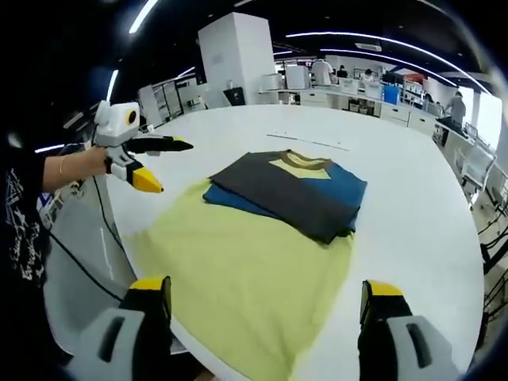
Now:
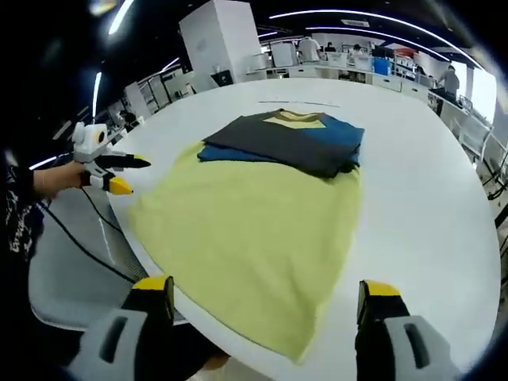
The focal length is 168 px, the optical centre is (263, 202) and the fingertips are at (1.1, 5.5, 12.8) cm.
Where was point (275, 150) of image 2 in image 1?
[277, 204]
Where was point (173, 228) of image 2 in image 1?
[176, 270]
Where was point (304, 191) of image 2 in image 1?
[299, 255]
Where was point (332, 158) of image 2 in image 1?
[332, 221]
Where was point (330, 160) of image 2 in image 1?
[330, 224]
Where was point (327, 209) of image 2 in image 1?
[318, 275]
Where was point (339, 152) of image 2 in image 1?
[340, 214]
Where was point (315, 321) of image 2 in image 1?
[293, 367]
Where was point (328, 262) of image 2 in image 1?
[310, 323]
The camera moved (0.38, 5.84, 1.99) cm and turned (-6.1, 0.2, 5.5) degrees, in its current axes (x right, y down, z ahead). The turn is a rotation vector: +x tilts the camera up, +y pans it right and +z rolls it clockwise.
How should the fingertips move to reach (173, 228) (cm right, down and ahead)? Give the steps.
In image 1: (176, 270)
Lens distortion: too large to triangulate
Depth: about 21.2 cm
Right of the camera: about -12.7 cm
Down from the camera: about 3.6 cm
From the fingertips = (right, down, depth) - fingertips = (-12.7, 3.6, 21.2) - (1.1, 5.5, 12.8) = (-13.8, -1.9, 8.4) cm
Would the fingertips close on that exact spot? no
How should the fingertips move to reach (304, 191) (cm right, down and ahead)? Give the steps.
In image 1: (299, 255)
Lens distortion: too large to triangulate
Depth: about 20.7 cm
Right of the camera: about 5.2 cm
Down from the camera: about -1.4 cm
From the fingertips = (right, down, depth) - fingertips = (5.2, -1.4, 20.7) - (1.1, 5.5, 12.8) = (4.1, -6.9, 7.9) cm
Would the fingertips close on that exact spot? no
